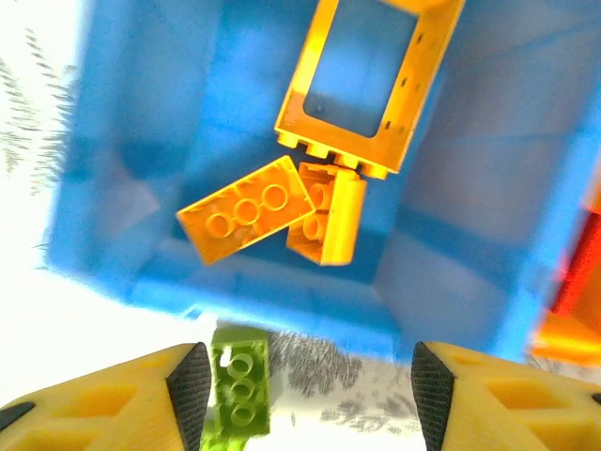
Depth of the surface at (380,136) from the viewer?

~206 millimetres

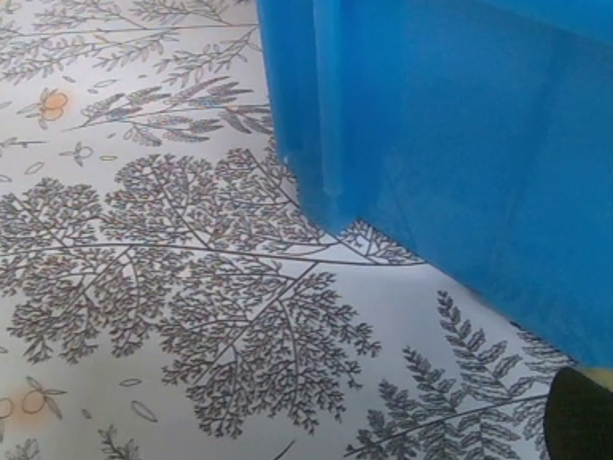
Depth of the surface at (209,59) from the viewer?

~259 millimetres

